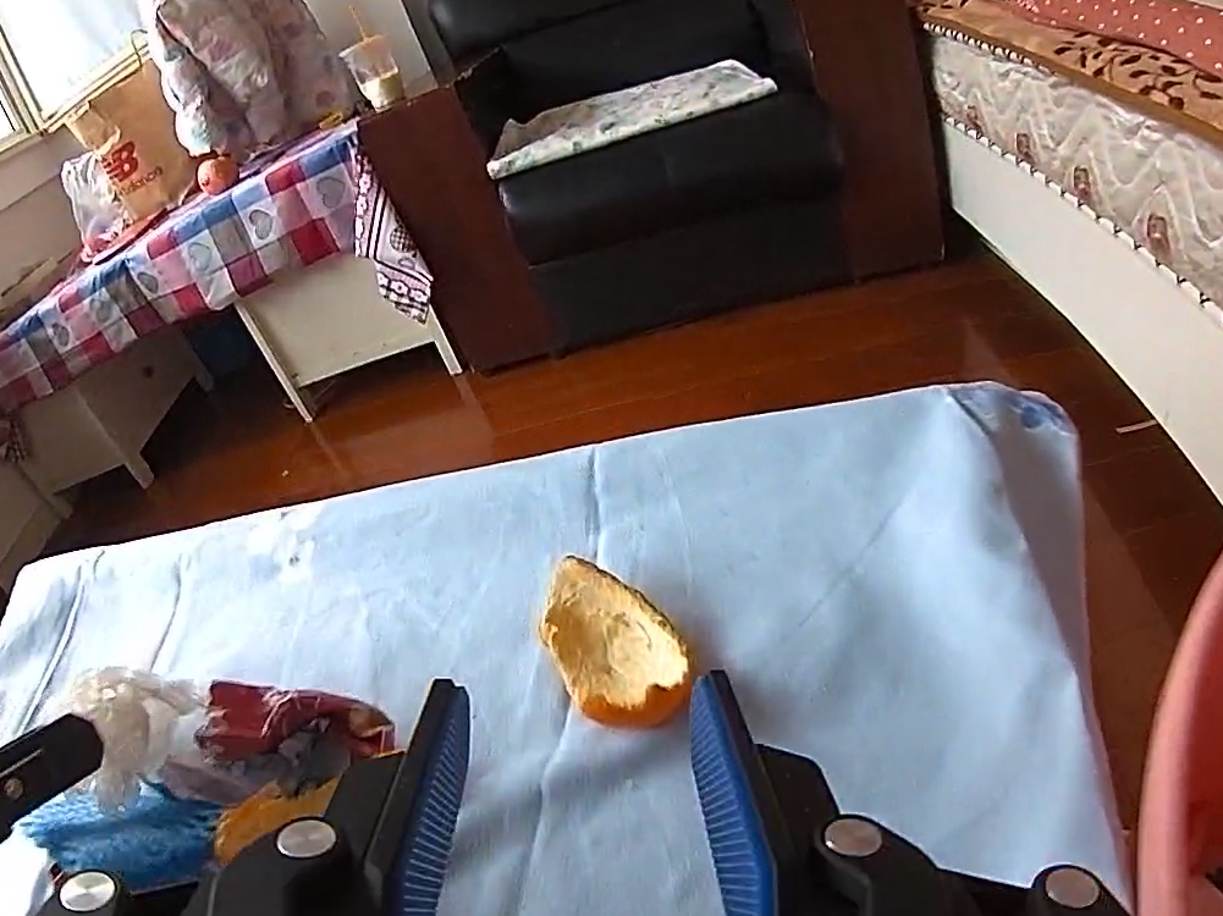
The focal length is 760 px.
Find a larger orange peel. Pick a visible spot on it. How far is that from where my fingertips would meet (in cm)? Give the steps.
Where the fingertips would meet: pixel (584, 712), depth: about 12.9 cm
Larger orange peel: pixel (617, 652), depth: about 21.2 cm
Ahead = object depth - fingertip depth = 21.2 - 12.9 = 8.3 cm
Right of the fingertips: about 1.0 cm
Down from the fingertips: about 0.6 cm
Distance = sqrt(ahead^2 + right^2 + down^2) = sqrt(8.3^2 + 1.0^2 + 0.6^2) = 8.4 cm
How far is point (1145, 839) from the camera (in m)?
0.105
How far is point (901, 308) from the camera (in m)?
1.141
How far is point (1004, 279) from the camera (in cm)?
111.0
